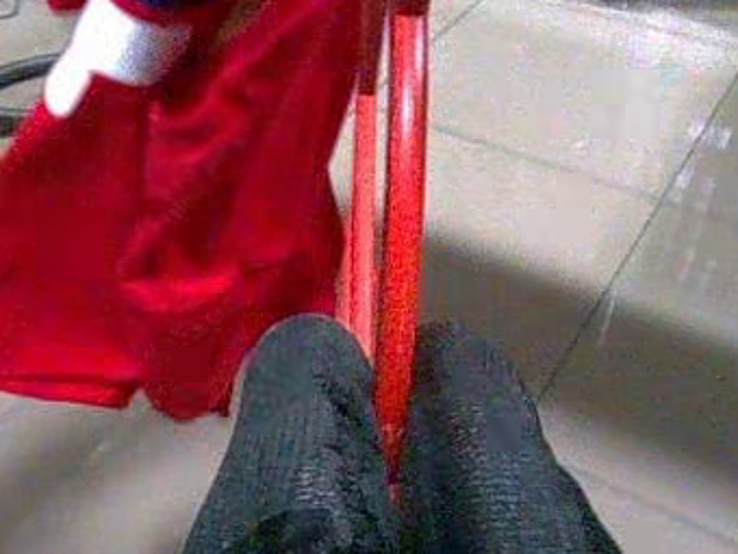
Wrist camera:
distance from the garment near <185, 118> to the surface at <691, 213> = 116.3 cm
distance from the surface at <472, 531> to the surface at <723, 518> = 103.9 cm
distance from the surface at <79, 520> to the surface at <27, 237> = 67.1 cm
distance from the surface at <441, 529> to the surface at <409, 370> = 1.9 cm
the surface at <79, 520> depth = 94.5 cm
the garment near <185, 118> range from camera = 32.8 cm
the surface at <27, 237> camera range = 36.2 cm
